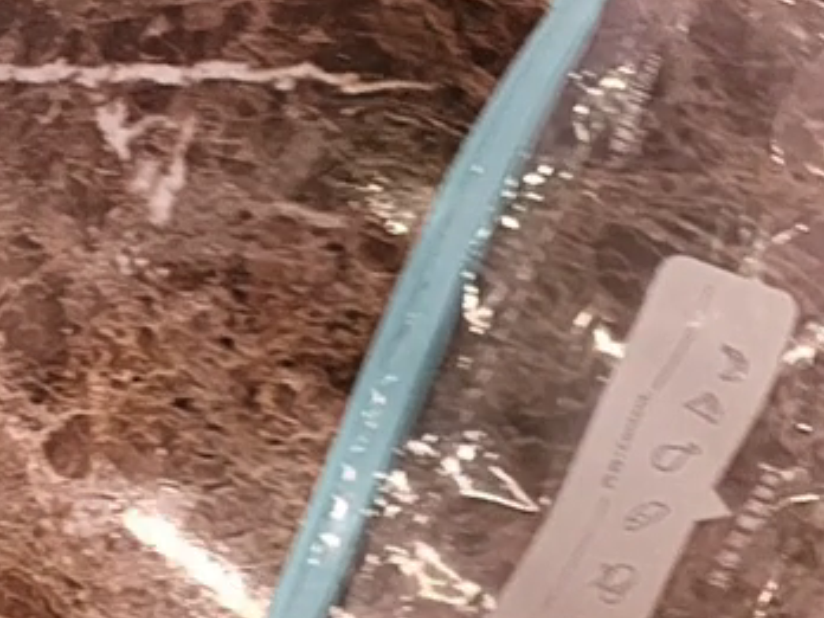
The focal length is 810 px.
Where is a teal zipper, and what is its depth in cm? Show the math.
Location: (422, 313)
Edge pixels: (365, 362), (428, 389)
Size in the image = sqrt((428 - 365)^2 + (389 - 362)^2) = 69 px
Physical size ≈ 1.4 cm
Depth = focal length * physical size / size in the image = 810 * 1.4 / 69 = 16.4 cm
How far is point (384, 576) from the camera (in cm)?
15.4
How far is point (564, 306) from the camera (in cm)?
15.8
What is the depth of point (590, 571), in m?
0.147
